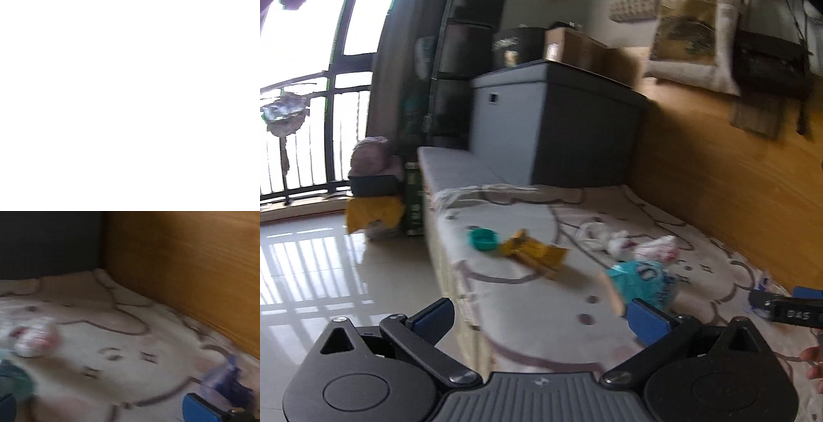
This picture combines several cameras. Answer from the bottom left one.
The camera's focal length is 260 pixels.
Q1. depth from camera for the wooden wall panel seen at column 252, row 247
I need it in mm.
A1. 398

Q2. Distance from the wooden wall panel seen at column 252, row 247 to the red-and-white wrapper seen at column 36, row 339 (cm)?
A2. 37.4

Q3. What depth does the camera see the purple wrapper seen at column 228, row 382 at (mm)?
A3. 320

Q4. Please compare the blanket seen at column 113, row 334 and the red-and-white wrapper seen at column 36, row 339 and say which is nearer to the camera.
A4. red-and-white wrapper

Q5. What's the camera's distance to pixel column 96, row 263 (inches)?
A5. 30.3

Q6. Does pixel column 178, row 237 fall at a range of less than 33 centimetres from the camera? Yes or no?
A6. no

